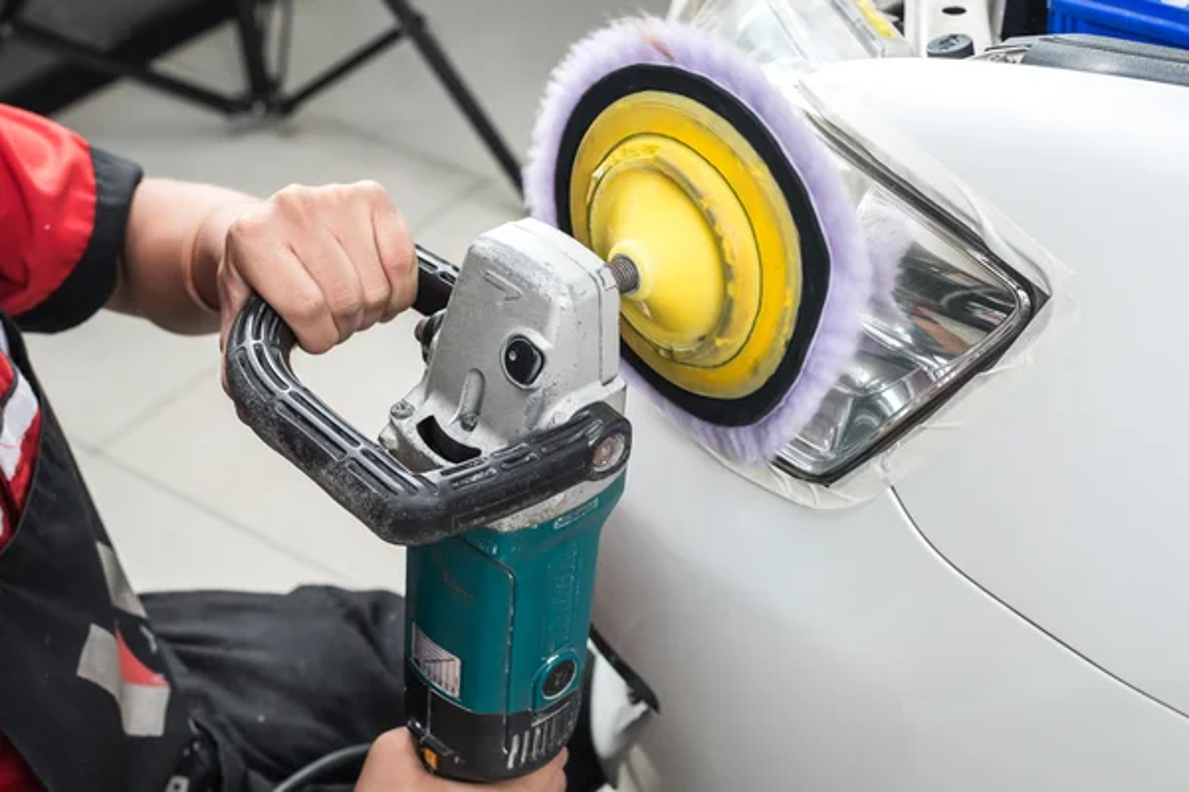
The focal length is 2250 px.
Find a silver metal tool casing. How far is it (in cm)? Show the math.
Pixel: (480, 347)
Edges: (456, 462), (575, 244)
Apparent size = sqrt((575 - 456)^2 + (462 - 244)^2) = 248 px
True size: about 11.9 cm
Distance from the camera = focal length * true size / apparent size = 2250 * 11.9 / 248 = 108.0 cm
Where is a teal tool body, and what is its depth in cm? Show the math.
Pixel: (480, 486)
Edges: (472, 244), (496, 779)
Apparent size = sqrt((496 - 472)^2 + (779 - 244)^2) = 536 px
True size: about 26.1 cm
Distance from the camera = focal length * true size / apparent size = 2250 * 26.1 / 536 = 109.6 cm
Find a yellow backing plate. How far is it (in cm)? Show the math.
Pixel: (690, 242)
Edges: (631, 96), (754, 389)
Apparent size = sqrt((754 - 631)^2 + (389 - 96)^2) = 318 px
True size: about 15.7 cm
Distance from the camera = focal length * true size / apparent size = 2250 * 15.7 / 318 = 111.1 cm
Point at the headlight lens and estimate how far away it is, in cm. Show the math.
Pixel: (910, 333)
Edges: (827, 480), (958, 238)
Apparent size = sqrt((958 - 827)^2 + (480 - 238)^2) = 275 px
True size: about 13.7 cm
Distance from the camera = focal length * true size / apparent size = 2250 * 13.7 / 275 = 112.1 cm
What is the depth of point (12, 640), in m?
1.337
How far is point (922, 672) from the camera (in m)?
1.138
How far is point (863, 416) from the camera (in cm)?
114.9
